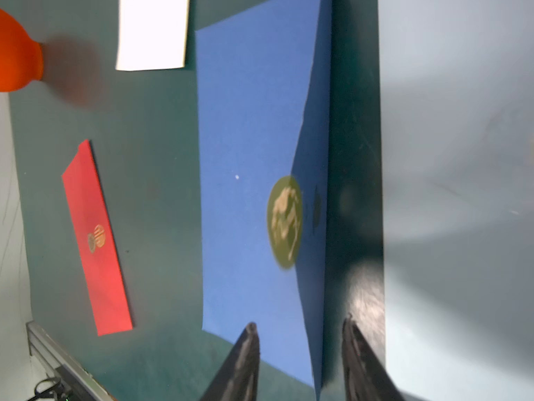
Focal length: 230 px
If one sentence says the red envelope is not left of centre and another says the red envelope is not right of centre, which sentence is wrong, the first or the second? Answer: The first.
If the gripper moved a little to the right in this view, would it get closer to the red envelope? Answer: No.
